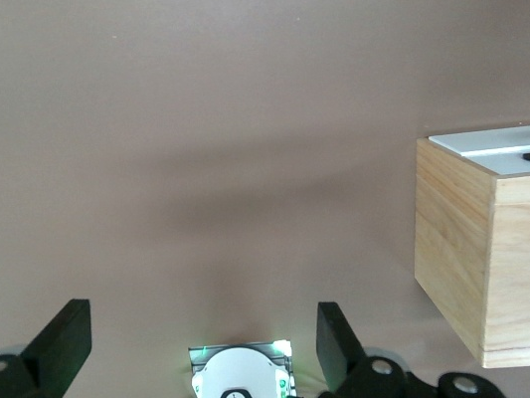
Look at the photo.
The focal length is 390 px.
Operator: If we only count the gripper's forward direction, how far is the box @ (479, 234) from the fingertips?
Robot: 29.6 cm
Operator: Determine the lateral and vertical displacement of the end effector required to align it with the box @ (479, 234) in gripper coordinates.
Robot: 31.3 cm to the right / 5.0 cm down
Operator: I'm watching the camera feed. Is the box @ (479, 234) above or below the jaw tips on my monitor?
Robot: above
